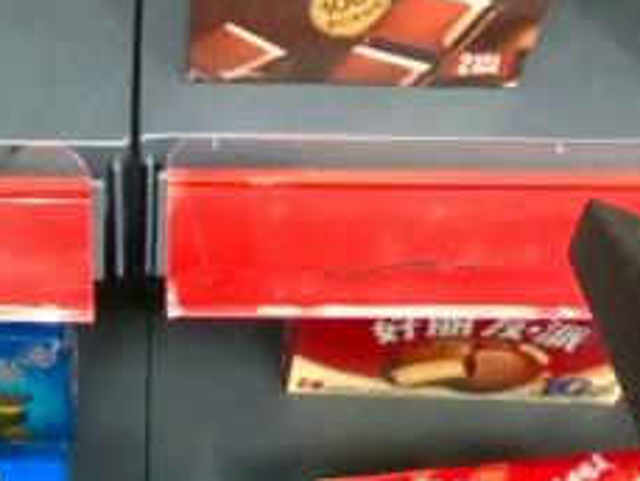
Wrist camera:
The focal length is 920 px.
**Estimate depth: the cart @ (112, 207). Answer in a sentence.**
I can't see the cart here.

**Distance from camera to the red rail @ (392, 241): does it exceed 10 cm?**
yes

